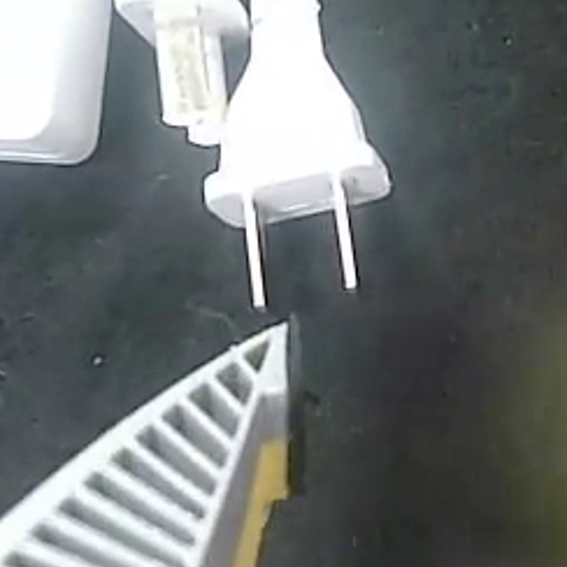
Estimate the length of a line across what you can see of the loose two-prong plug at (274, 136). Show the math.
Real span ≈ 1.9 cm
Edge pixels: (219, 158), (354, 107)
Apparent span = √((354 − 219)² + (158 − 107)²) = 144 px
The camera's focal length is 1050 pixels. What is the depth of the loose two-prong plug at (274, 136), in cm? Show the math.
Distance = focal length × real span / apparent span = 1050 × 1.9 / 144 = 13.9 cm
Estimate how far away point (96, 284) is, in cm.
14.9
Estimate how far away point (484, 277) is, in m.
0.148
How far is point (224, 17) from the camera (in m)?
0.145
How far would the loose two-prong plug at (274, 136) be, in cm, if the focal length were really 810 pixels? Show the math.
Distance = focal length × real span / apparent span = 810 × 1.9 / 144 = 10.7 cm
